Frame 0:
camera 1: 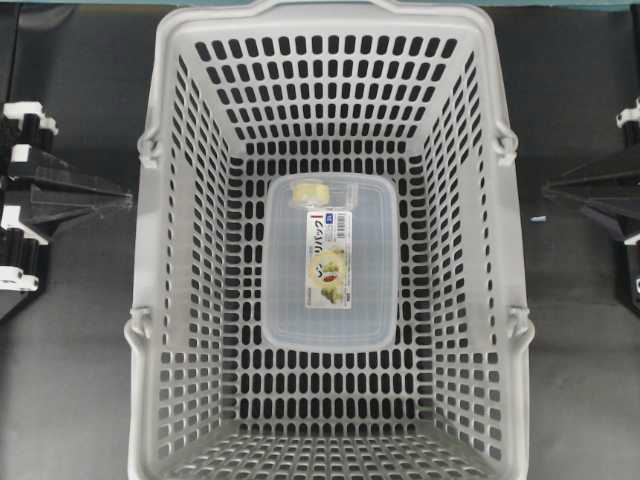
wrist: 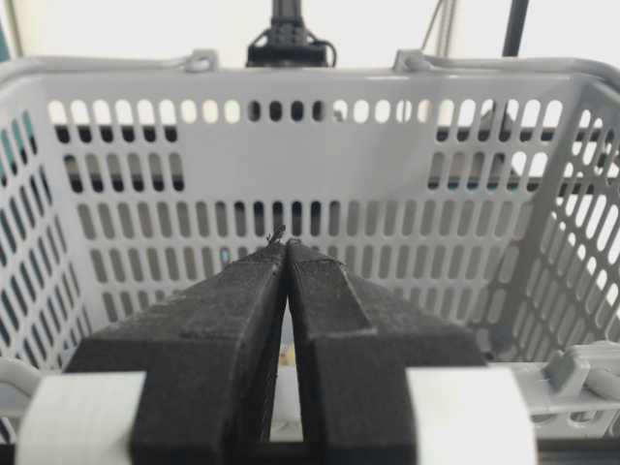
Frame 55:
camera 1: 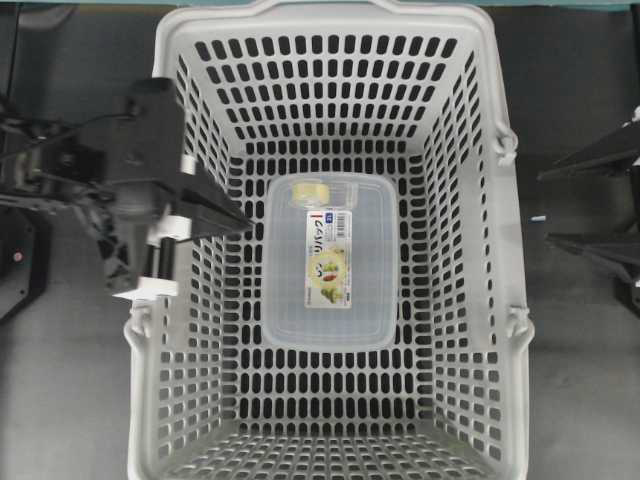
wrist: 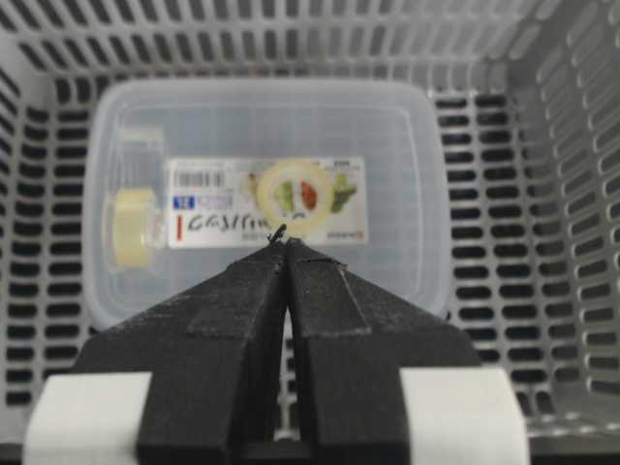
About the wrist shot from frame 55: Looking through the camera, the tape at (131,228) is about 31.6 centimeters away.
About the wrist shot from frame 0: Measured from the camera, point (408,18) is 105.8 centimeters away.
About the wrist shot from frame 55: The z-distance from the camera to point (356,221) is 35.5 centimeters.
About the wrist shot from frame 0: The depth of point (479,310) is 55.2 centimeters.
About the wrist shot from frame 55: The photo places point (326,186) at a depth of 36.0 centimeters.
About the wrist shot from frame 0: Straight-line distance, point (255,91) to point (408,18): 74.7 centimeters.
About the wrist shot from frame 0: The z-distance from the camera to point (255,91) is 39.7 centimeters.
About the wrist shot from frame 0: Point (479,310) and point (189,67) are 33.2 centimeters apart.
